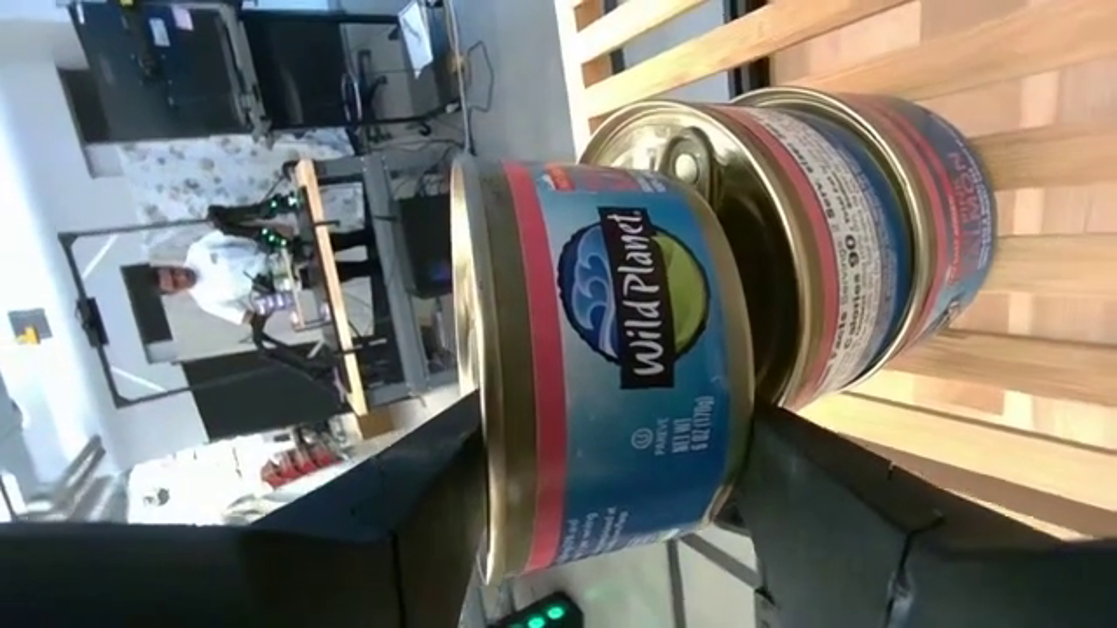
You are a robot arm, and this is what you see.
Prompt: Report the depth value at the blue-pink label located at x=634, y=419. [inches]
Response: 3.3 inches

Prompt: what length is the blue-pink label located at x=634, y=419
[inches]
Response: 2.5 inches

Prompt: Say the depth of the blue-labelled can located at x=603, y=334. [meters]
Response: 0.083 meters

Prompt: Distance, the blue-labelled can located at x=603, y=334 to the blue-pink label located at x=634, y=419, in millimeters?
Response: 14 millimeters

